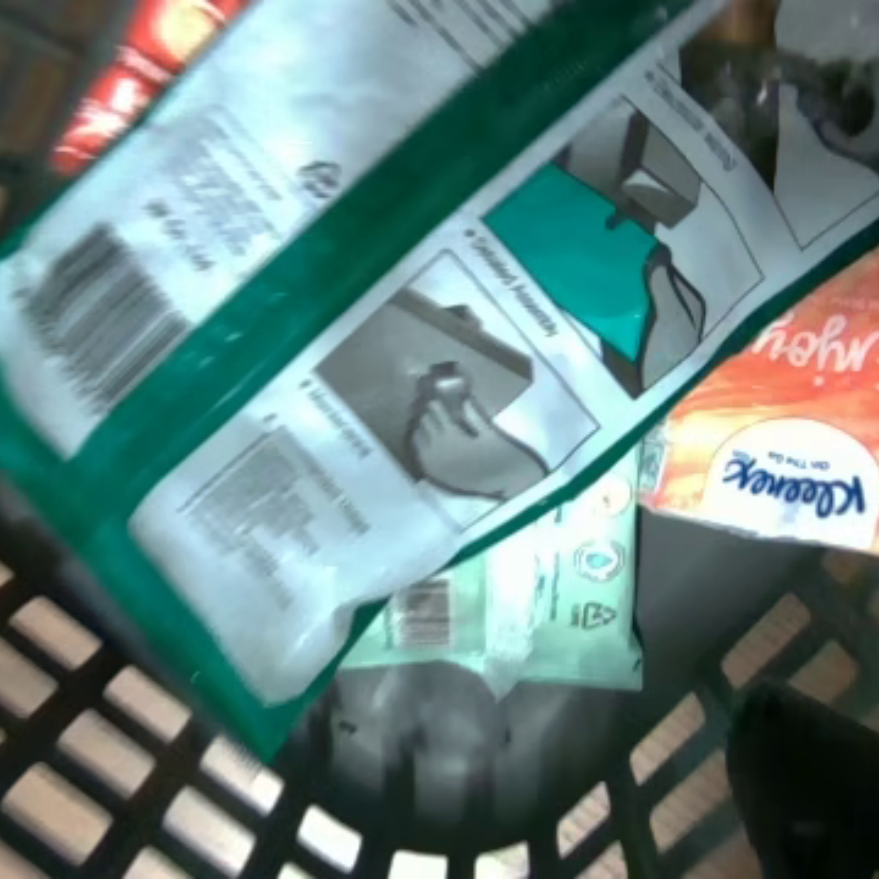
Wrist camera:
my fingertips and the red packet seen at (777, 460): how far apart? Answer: 5.0 inches
